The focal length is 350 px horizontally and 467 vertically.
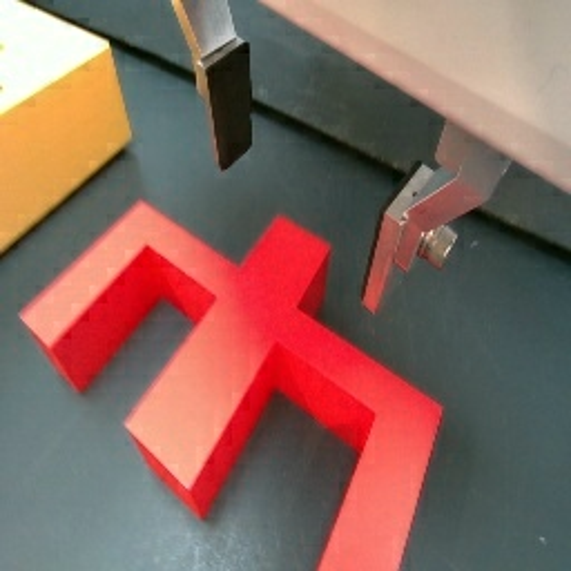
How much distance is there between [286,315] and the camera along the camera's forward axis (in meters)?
0.146

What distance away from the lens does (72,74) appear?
19.8cm

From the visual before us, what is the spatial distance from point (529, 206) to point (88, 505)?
0.840ft

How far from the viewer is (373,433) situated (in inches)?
4.80

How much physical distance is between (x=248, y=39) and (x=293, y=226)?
0.160 m

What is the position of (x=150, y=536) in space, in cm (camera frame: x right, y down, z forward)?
(-4.9, 7.2, 13.1)

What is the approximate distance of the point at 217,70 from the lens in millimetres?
141

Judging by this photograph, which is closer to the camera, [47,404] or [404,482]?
[404,482]

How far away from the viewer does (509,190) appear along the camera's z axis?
209mm

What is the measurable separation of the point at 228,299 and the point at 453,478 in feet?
0.361

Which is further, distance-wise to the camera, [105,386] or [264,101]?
[264,101]

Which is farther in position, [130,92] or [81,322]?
[130,92]

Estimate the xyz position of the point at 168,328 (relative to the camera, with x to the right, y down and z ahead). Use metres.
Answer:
(-0.056, 0.017, 0.177)

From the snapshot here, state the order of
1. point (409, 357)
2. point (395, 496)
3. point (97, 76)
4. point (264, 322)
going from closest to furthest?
point (395, 496) < point (264, 322) < point (409, 357) < point (97, 76)

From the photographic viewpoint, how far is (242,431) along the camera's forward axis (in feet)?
0.460

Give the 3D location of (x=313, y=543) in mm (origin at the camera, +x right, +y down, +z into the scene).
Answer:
(13, 74, 131)

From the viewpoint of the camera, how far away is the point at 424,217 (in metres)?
0.103

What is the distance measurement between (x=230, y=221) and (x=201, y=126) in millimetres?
87

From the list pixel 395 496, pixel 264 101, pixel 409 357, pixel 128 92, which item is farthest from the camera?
pixel 128 92

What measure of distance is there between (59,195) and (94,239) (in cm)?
3.5

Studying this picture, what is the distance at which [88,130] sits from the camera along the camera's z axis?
0.217m

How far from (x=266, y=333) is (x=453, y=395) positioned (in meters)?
0.093

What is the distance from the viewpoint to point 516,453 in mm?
150
